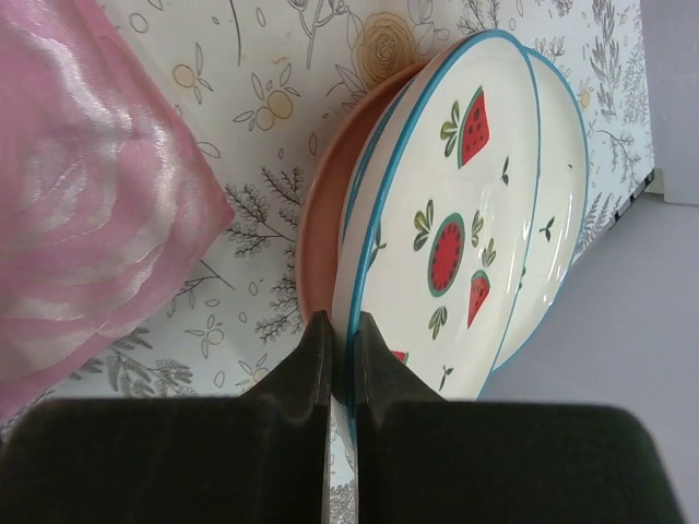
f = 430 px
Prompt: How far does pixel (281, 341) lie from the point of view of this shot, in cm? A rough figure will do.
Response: 23 cm.

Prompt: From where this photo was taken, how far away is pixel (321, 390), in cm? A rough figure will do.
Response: 8 cm.

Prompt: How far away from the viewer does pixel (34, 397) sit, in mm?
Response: 156 mm.

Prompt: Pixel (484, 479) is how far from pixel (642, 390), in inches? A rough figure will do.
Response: 15 in.

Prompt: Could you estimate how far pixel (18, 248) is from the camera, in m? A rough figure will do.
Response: 0.14 m.

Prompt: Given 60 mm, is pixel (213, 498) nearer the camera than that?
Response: Yes.

